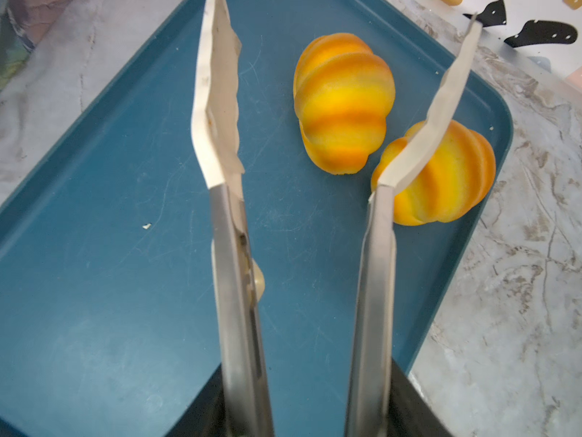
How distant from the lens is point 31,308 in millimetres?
161

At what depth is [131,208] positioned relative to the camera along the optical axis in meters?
0.170

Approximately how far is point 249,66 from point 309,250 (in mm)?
138

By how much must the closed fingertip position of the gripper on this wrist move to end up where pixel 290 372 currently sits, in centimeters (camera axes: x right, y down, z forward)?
(-0.5, 4.8, 7.3)

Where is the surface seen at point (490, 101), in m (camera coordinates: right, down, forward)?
(0.176, -0.096, 0.203)

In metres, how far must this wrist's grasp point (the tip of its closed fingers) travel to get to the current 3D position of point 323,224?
0.098

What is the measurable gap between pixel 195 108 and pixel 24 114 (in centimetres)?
17.1

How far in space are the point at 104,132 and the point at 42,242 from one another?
7.5cm

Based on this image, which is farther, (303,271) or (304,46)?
(304,46)

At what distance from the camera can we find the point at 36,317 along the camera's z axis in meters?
0.161

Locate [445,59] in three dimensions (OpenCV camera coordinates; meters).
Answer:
(0.134, -0.129, 0.202)

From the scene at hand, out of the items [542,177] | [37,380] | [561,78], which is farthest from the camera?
[561,78]

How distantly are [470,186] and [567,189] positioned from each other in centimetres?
16.0

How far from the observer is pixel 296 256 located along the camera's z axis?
0.575 ft

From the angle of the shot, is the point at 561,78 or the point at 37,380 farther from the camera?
the point at 561,78

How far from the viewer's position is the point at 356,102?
0.472 feet

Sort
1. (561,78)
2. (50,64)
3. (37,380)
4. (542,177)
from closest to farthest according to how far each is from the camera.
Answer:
(37,380)
(50,64)
(542,177)
(561,78)

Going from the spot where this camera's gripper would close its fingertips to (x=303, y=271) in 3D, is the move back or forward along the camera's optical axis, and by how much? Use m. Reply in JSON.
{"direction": "forward", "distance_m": 0.080}

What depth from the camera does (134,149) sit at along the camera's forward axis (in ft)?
0.572

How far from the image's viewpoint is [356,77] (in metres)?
0.141

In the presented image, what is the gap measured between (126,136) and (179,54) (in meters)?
0.068

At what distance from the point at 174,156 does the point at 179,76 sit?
0.185 feet

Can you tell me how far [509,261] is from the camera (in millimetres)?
197

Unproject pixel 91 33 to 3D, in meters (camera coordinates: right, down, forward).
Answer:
(-0.144, -0.126, 0.188)

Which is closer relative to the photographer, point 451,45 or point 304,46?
point 304,46

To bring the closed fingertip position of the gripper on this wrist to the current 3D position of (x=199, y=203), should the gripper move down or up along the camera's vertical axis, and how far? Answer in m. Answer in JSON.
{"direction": "up", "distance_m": 0.059}

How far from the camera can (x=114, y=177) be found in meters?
0.171
